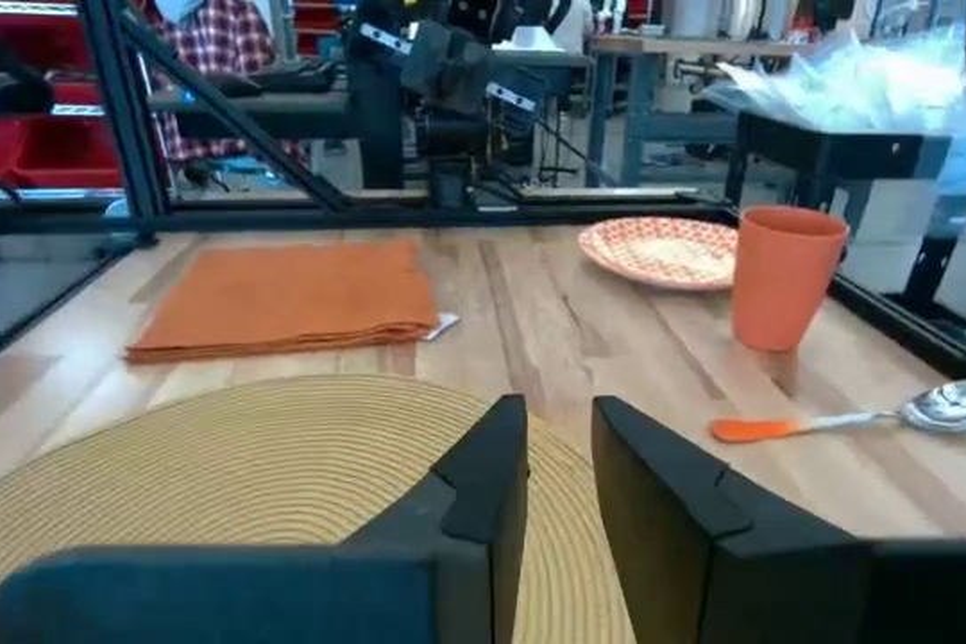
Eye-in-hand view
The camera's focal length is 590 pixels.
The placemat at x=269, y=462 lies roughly 28.1 centimeters from the fingertips.
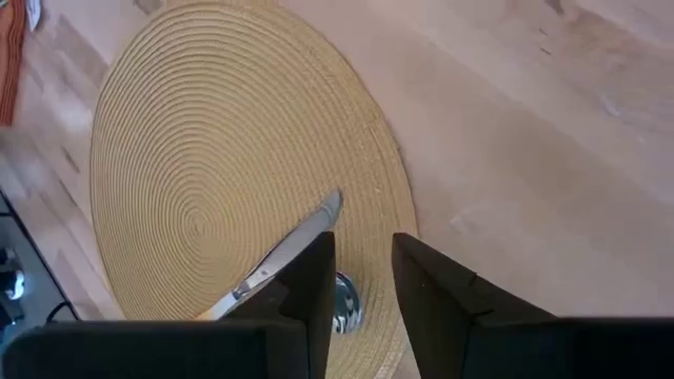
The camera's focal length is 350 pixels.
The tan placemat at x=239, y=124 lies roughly 18.0 centimeters from the fingertips.
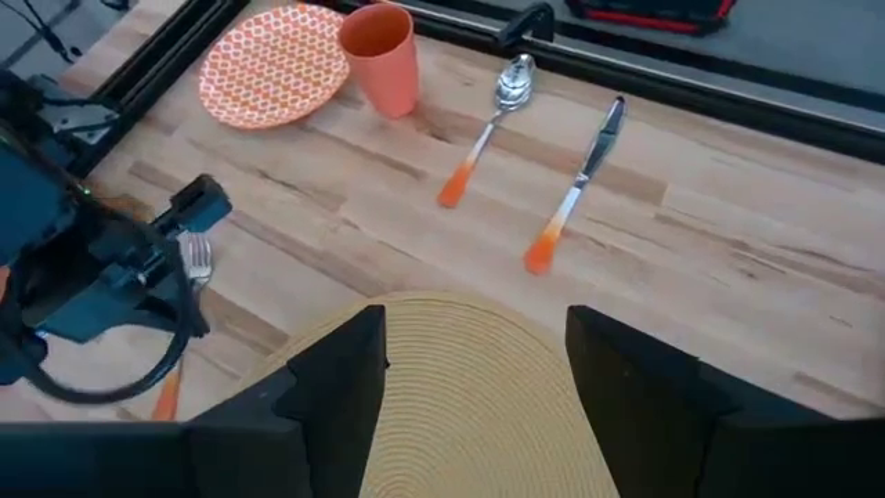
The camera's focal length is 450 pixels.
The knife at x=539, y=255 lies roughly 33.7 centimeters from the fingertips.
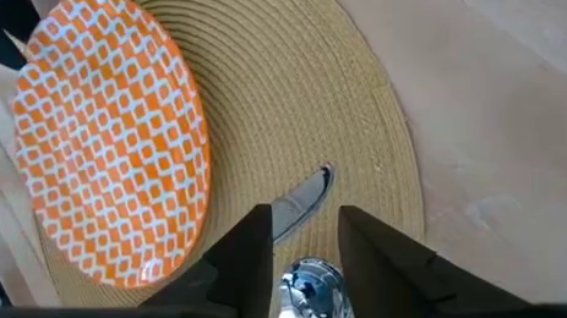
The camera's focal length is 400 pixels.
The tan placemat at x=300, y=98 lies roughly 12.4 centimeters from the fingertips.
